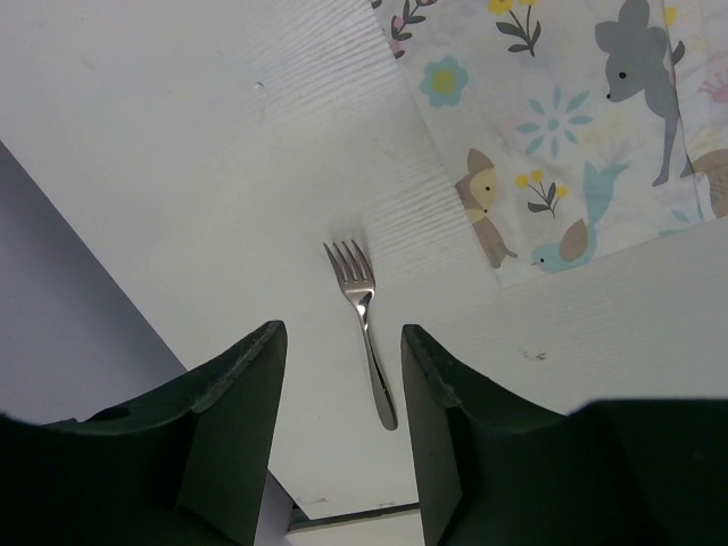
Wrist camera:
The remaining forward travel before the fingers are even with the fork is 124 millimeters.
